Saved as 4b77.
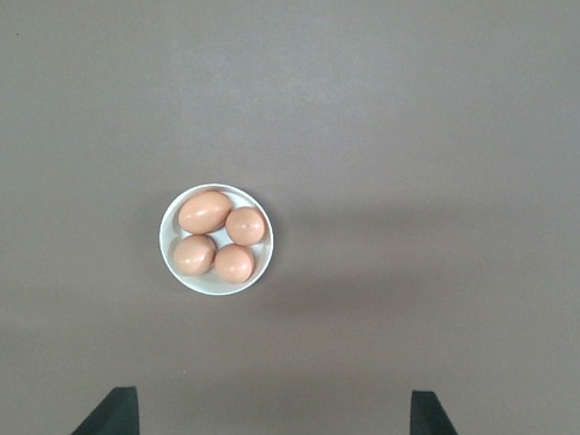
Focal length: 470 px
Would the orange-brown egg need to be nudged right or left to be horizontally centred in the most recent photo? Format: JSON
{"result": "right"}
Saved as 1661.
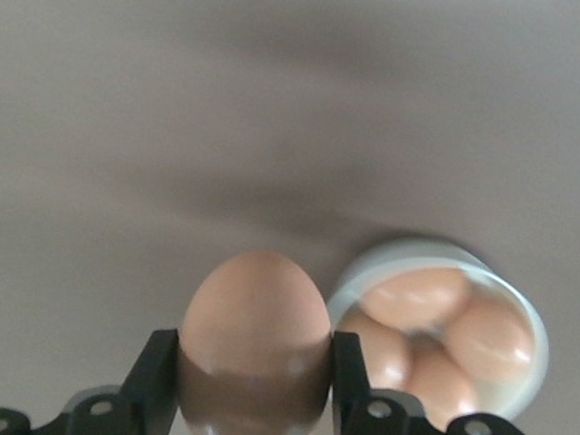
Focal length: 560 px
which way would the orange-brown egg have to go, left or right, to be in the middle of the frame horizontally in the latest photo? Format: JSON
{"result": "left"}
